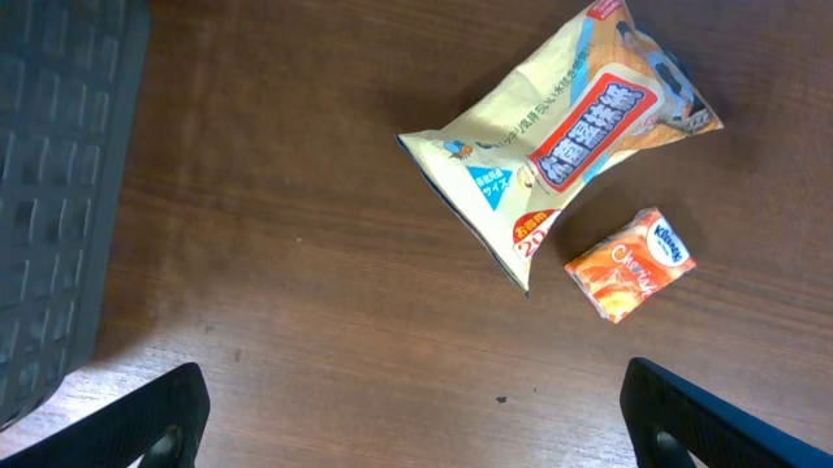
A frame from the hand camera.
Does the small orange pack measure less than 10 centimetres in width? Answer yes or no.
yes
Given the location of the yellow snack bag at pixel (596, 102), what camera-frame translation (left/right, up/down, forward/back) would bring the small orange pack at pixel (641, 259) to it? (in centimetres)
3.8 to the left, 10.6 up and 1.7 back
